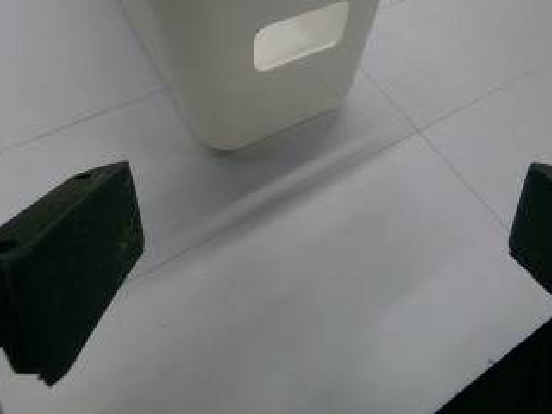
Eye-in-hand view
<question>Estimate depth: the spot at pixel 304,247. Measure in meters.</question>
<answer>About 0.169 m</answer>
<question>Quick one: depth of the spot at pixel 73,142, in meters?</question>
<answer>About 0.194 m</answer>
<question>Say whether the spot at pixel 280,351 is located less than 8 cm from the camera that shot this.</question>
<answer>No</answer>
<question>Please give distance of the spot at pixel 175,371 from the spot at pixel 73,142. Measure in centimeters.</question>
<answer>About 12.4 cm</answer>
